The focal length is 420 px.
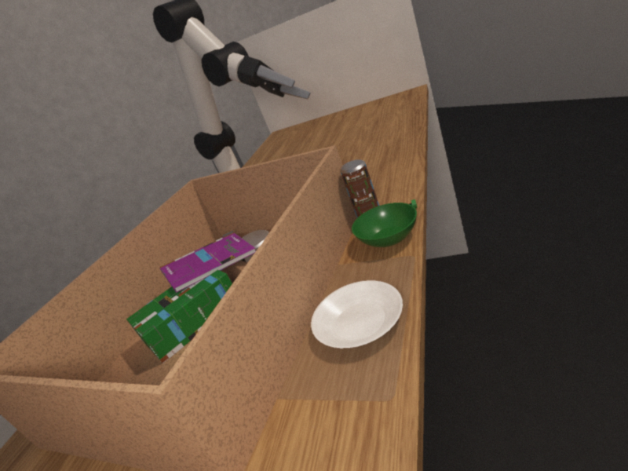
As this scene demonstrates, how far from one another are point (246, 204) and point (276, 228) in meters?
0.414

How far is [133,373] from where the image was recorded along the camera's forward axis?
29.32 inches

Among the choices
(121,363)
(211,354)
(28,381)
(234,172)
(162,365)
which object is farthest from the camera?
(234,172)

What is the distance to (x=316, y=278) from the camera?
0.724 meters

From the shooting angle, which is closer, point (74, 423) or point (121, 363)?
point (74, 423)

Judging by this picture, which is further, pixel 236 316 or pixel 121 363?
pixel 121 363

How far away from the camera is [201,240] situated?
1.044 m

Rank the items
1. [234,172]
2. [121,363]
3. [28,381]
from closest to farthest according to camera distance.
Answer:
[28,381]
[121,363]
[234,172]

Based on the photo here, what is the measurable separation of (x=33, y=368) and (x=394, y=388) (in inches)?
22.39

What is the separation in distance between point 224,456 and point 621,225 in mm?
1987

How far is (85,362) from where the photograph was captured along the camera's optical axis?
2.456 ft

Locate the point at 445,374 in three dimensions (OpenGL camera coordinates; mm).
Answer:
(473, -501, -1514)

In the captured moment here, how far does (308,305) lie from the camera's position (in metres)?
0.689

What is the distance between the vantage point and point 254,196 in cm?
100.2

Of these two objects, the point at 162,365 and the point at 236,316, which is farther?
the point at 162,365

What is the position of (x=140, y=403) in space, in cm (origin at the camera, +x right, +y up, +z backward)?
(-18.1, -17.5, -43.9)

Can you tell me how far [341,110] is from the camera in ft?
5.893

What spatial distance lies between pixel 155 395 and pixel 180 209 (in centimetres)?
63.8

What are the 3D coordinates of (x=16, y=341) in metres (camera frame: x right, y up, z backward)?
(-0.464, -0.164, -0.656)

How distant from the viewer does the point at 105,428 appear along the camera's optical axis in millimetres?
517

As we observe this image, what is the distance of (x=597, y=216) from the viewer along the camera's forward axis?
1.927 meters

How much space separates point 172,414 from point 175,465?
13.2 centimetres

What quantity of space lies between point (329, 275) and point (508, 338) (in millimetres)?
1081
